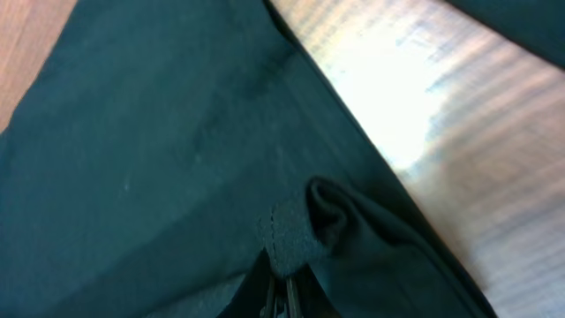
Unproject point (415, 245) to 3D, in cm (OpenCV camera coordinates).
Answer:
(6.5, 4.1, 13.5)

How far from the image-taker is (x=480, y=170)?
12.7 cm

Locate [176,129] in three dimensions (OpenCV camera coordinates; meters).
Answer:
(-0.072, -0.020, 0.198)

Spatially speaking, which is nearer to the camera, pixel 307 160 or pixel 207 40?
pixel 307 160

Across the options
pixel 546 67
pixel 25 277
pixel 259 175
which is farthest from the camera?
pixel 25 277

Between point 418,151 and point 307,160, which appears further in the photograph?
point 307,160

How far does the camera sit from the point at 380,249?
0.452 ft

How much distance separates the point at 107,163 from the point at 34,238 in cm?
14.3

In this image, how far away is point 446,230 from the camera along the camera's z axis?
134 millimetres

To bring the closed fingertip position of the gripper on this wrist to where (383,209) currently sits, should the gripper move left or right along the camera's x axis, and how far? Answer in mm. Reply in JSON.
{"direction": "right", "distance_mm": 51}

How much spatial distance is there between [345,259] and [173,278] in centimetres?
13.1

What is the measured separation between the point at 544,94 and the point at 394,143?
61 mm

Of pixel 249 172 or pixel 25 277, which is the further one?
pixel 25 277

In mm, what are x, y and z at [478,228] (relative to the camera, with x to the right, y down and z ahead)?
(90, 32, 128)

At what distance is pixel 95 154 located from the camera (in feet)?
0.795

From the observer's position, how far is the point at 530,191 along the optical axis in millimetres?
119

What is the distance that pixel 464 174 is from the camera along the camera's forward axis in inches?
5.09

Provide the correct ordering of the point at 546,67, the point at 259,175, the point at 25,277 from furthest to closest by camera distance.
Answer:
the point at 25,277
the point at 259,175
the point at 546,67

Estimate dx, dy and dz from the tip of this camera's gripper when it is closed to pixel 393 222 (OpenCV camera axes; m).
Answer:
(0.055, -0.004, 0.042)

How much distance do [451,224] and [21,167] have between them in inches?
15.41

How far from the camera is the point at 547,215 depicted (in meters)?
0.117

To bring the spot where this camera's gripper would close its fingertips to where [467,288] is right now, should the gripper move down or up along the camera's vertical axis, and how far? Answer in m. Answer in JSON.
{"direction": "down", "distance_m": 0.025}

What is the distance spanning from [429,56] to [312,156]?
0.245ft

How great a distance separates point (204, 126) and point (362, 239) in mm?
118

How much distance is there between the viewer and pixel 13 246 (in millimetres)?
310

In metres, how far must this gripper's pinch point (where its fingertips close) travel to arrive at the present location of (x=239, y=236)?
0.088

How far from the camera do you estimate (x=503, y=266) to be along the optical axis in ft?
0.409
